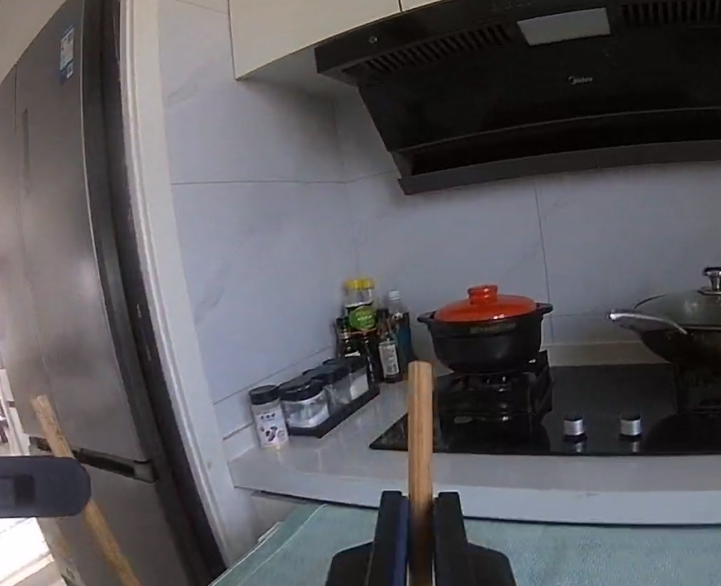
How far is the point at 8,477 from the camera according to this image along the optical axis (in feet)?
0.384

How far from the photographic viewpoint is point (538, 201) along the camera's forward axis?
1.069 m

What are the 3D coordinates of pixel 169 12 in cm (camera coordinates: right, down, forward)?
(-36.8, -53.9, 80.9)

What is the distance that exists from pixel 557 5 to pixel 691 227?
0.555 m

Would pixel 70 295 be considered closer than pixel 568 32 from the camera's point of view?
No

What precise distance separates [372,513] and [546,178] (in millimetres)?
787

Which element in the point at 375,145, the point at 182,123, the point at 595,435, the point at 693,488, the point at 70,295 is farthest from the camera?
the point at 375,145

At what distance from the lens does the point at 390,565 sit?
0.082 m

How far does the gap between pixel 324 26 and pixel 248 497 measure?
0.872 metres

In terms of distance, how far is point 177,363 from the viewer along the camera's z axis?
0.792m

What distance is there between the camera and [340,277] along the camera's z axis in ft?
4.071

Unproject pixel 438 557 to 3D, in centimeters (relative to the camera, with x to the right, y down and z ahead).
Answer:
(1.4, 5.1, 8.8)

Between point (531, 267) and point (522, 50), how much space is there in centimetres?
48.9

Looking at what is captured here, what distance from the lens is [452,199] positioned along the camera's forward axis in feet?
3.829

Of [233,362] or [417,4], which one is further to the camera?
[233,362]

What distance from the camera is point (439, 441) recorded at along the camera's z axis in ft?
2.540

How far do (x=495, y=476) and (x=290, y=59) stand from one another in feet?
2.721

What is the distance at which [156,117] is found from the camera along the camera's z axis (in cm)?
78.4

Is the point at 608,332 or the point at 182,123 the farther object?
the point at 608,332

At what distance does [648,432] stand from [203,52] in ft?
3.379

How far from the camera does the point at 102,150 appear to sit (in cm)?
78.7

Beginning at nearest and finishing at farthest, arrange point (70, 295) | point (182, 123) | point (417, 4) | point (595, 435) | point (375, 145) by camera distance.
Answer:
point (595, 435) < point (417, 4) < point (182, 123) < point (70, 295) < point (375, 145)

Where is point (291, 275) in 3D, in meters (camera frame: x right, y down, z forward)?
(-0.147, -0.038, 1.076)
